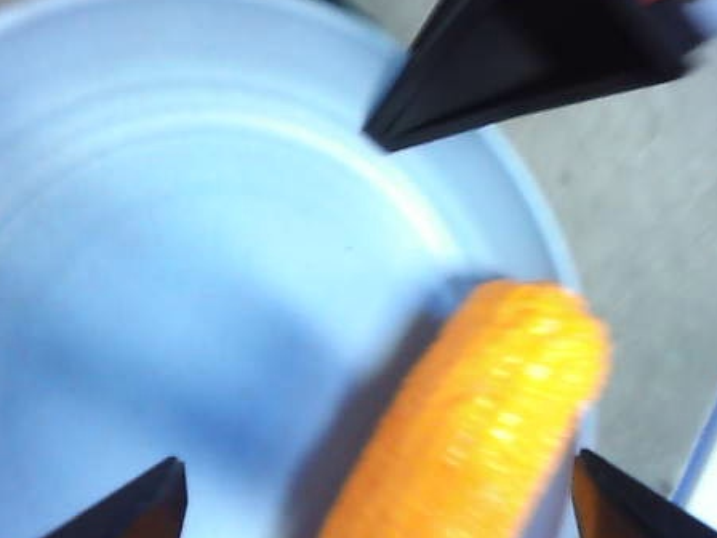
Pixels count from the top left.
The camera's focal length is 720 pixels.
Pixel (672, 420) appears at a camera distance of 35.9 cm.
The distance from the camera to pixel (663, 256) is 39.5 cm.
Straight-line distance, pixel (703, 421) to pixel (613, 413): 5.0 cm.
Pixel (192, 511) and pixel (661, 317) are 26.7 cm apart.
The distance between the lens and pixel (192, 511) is 22.6 cm.
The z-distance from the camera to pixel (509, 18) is 20.4 cm.
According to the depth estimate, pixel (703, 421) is 36.3 cm from the camera.
